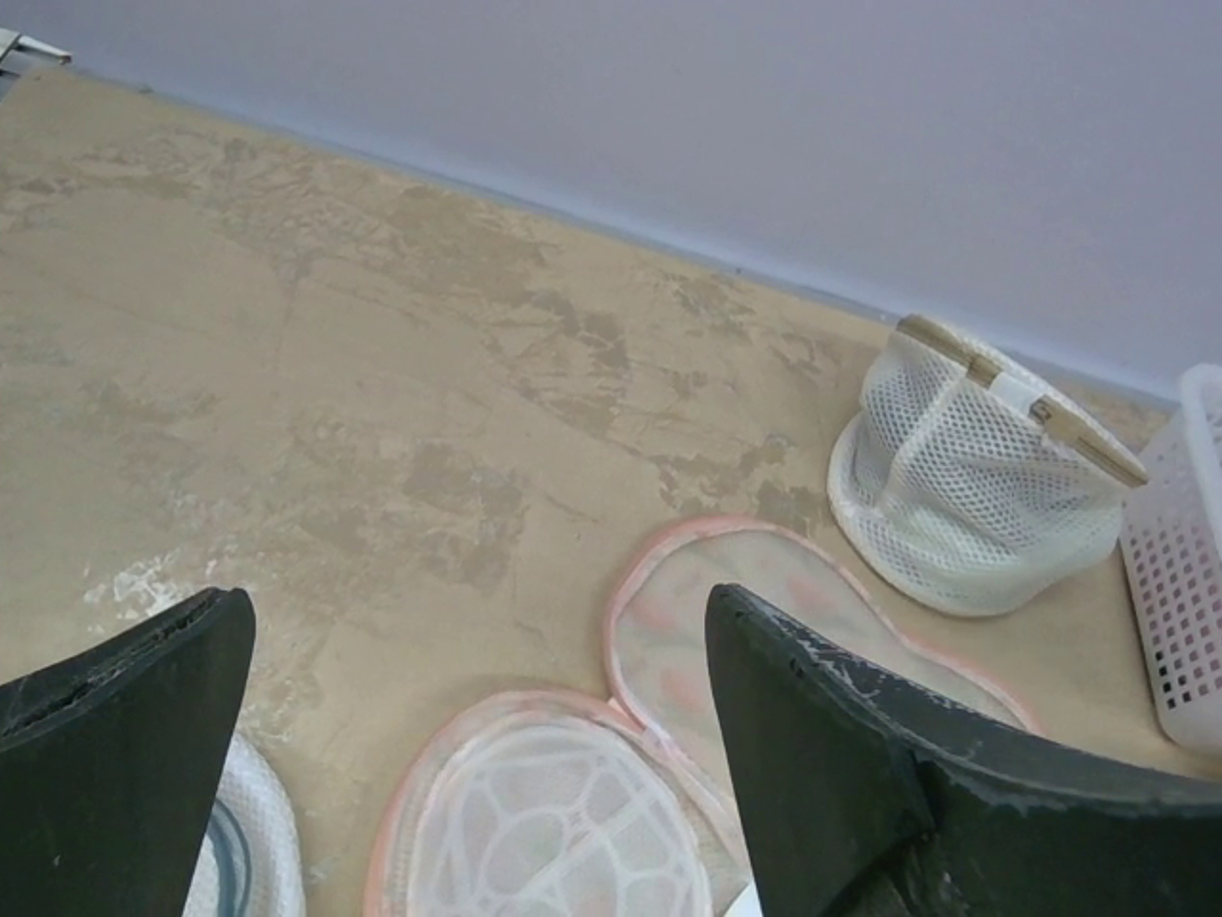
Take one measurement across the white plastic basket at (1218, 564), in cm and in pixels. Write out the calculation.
Physical size ≈ 24.3 cm
Edge pixels: (1218, 367), (1218, 751)
Apparent size = 751 - 367 = 384 px
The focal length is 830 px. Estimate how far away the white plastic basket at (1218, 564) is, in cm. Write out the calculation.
Distance from the camera = focal length × physical size / apparent size = 830 × 24.3 / 384 = 52.5 cm
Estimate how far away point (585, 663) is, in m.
0.442
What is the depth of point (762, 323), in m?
0.603
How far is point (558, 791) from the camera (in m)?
0.397
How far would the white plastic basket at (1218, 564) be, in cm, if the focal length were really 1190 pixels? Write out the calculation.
Distance from the camera = focal length × physical size / apparent size = 1190 × 24.3 / 384 = 75.3 cm
